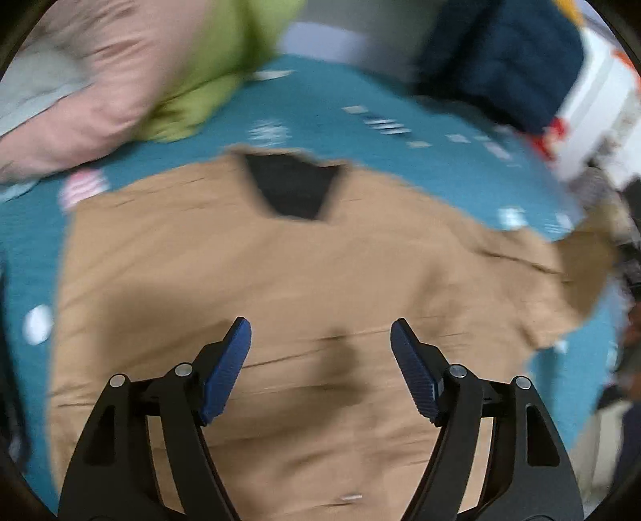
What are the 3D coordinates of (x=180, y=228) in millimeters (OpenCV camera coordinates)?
(-118, -26, 180)

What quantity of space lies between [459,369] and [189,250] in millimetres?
189

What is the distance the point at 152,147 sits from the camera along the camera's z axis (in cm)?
24.9

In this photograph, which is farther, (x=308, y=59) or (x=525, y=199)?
(x=308, y=59)

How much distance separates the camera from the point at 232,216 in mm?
201

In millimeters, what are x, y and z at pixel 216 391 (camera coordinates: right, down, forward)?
(-36, 46, 71)

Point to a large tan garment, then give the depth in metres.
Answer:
(304, 280), 0.190 metres

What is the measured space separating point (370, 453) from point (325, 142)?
363 millimetres

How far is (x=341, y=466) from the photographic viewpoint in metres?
0.12

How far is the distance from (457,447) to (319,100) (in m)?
0.52

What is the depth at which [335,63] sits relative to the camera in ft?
2.05

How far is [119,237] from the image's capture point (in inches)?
6.17

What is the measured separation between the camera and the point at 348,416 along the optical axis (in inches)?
5.40

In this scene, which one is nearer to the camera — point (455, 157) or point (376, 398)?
point (376, 398)

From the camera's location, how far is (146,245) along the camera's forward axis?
16.2 cm

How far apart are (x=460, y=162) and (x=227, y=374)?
1.741ft

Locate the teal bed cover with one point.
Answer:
(360, 132)

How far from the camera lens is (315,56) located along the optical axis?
614 mm

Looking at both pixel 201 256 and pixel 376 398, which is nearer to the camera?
pixel 376 398
